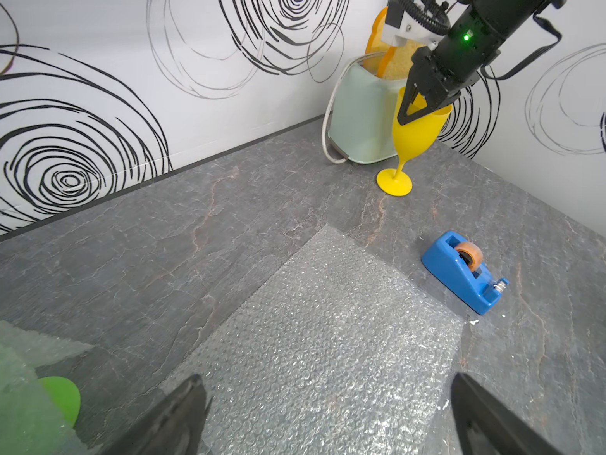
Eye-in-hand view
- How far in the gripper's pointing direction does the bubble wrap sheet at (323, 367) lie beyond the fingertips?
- 14.8 cm.
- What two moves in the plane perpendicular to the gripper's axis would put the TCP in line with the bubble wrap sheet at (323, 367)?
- 0.5 cm left / 18.5 cm down.
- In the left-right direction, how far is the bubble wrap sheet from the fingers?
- 0.5 cm left.
